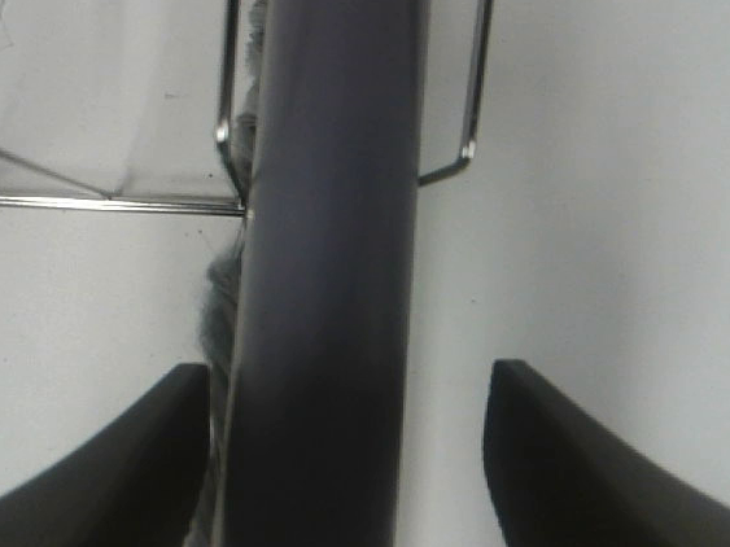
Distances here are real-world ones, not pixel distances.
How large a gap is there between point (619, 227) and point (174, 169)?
0.492 feet

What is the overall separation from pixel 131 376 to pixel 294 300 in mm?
116

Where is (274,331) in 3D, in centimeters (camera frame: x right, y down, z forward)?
(-1.6, 1.0, 11.2)

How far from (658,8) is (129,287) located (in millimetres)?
197

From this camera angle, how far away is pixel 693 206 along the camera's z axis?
230 millimetres

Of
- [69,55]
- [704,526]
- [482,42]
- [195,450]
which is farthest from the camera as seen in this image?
[482,42]

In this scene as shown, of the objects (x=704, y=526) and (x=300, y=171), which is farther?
(x=300, y=171)

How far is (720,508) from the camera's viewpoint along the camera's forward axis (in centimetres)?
7.6

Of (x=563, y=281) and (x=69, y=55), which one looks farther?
(x=563, y=281)

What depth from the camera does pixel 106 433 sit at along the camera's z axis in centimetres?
9.1

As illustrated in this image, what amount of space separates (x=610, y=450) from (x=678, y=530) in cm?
2.0

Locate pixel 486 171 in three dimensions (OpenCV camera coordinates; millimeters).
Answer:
(41, -34, 217)

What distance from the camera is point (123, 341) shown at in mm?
203

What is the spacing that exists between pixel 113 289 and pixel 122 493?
5.28 inches

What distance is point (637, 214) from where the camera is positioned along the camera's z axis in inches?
8.93

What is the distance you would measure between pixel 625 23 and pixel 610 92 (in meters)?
0.023

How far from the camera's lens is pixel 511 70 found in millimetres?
214

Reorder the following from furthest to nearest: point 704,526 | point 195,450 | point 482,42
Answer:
point 482,42
point 195,450
point 704,526

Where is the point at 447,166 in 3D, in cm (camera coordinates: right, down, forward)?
(2.8, -3.6, 21.5)

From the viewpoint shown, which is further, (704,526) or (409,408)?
(409,408)

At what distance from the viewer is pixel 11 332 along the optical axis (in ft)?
0.648

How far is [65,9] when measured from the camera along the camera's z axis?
190 mm

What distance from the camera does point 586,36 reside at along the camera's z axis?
217 mm
